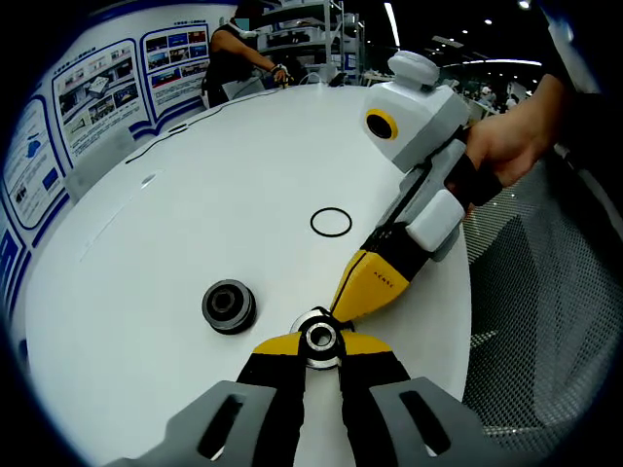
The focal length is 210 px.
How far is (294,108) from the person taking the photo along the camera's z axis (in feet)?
2.024

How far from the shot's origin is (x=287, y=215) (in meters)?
0.228

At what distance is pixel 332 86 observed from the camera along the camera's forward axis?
3.681 ft

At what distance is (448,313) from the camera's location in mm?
140

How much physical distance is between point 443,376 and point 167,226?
13.58 inches

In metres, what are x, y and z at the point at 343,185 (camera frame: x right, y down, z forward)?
(0.034, -0.070, 0.265)

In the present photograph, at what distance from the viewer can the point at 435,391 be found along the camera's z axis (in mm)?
45

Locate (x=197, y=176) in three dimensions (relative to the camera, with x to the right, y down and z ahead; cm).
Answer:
(-21.7, -11.2, 31.5)

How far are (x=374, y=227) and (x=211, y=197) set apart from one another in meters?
0.222

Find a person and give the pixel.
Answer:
[238,49]

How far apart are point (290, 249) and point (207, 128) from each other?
63.8 centimetres

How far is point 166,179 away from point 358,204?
0.377m

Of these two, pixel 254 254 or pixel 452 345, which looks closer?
pixel 452 345

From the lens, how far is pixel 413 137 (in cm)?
11.5

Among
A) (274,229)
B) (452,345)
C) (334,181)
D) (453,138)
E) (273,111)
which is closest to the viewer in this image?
(453,138)

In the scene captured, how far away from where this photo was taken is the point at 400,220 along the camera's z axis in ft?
0.350

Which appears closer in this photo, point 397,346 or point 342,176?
point 397,346

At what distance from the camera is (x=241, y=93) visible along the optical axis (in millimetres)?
1186
